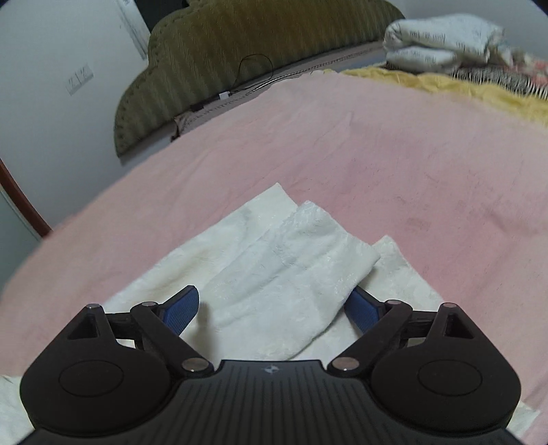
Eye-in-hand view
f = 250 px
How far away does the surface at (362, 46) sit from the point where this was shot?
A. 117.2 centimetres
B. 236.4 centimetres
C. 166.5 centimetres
A
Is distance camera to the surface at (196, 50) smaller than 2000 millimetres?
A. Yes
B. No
A
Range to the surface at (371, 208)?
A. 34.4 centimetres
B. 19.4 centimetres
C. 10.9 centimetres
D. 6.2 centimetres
B
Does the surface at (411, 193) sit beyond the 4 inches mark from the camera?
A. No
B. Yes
B
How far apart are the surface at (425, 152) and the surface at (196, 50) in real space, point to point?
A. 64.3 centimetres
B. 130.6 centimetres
B
